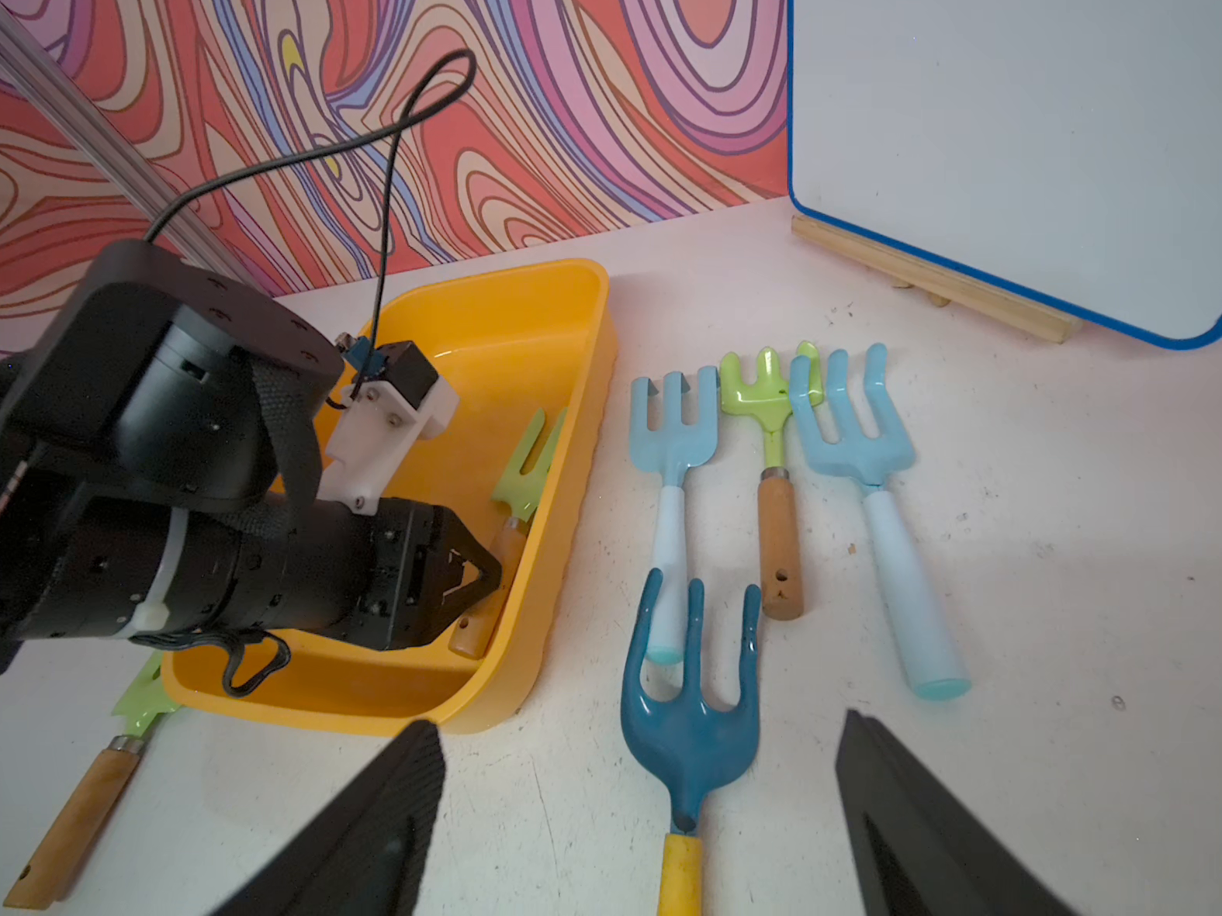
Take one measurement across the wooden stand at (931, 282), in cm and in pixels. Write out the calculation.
Physical size ≈ 21.8 cm
Edges: (793, 230), (1070, 335)
Size in pixels = √((1070 − 793)² + (335 − 230)²) = 296 px
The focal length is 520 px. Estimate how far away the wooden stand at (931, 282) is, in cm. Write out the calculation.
Depth = focal length × physical size ÷ size in pixels = 520 × 21.8 ÷ 296 = 38.3 cm
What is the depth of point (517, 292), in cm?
47.4
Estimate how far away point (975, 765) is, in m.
0.236
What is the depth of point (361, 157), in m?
0.633
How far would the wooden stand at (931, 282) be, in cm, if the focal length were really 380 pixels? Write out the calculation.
Depth = focal length × physical size ÷ size in pixels = 380 × 21.8 ÷ 296 = 28.0 cm
